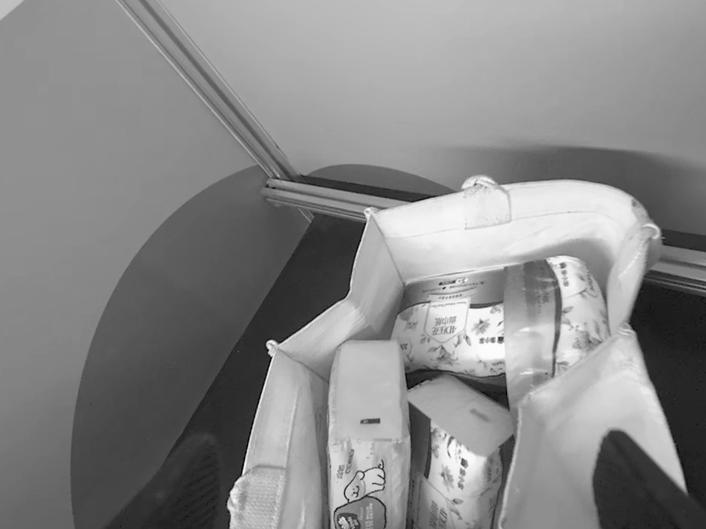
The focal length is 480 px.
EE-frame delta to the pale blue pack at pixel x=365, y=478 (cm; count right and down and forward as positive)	-2, 24, 16
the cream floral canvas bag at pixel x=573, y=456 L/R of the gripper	right
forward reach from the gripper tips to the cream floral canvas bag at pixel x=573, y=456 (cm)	13
